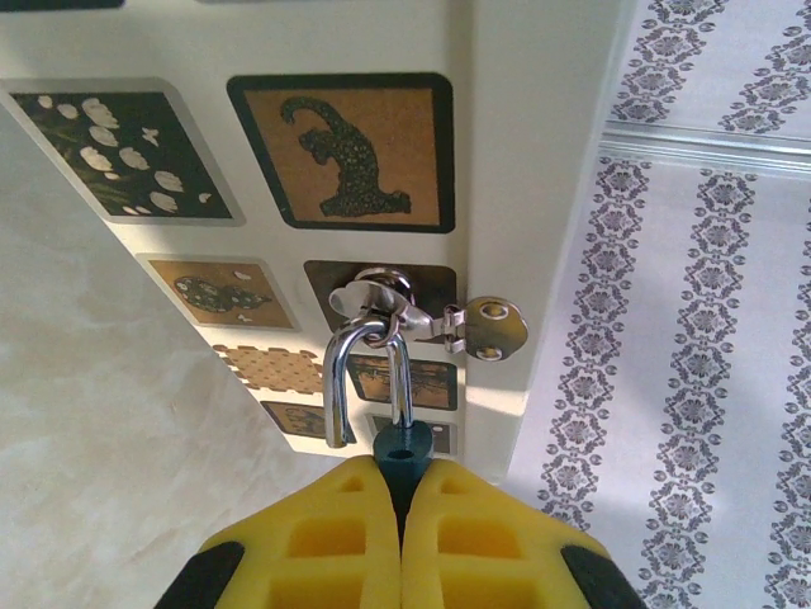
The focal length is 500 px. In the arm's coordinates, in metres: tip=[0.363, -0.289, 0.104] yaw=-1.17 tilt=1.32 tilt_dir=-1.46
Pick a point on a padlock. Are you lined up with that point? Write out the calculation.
Padlock: pixel (402, 447)
Spot straight below the gripper: (26, 390)
Offset right in the picture: about 0.003 m
Offset up in the picture: about 0.010 m, ignoring height (the point only appears below the landing spot because of the viewpoint)
Picture right, in the arm's axes = (cos(yaw), sin(yaw)) = (cos(-1.17), sin(-1.17)) = (0.390, -0.921)
Picture up, in the arm's axes = (-sin(yaw), cos(yaw)) = (0.921, 0.390)
Move = offset right * picture right + offset up * picture up = 0.003 * (0.390, -0.921) + 0.010 * (0.921, 0.390) = (0.010, 0.001) m
Target = tip + move = (0.363, -0.289) + (0.010, 0.001) = (0.373, -0.288) m
Distance to move = sqrt(0.010^2 + 0.001^2) = 0.010 m
Lined up (within 0.02 m)? 0.010 < 0.02, so yes
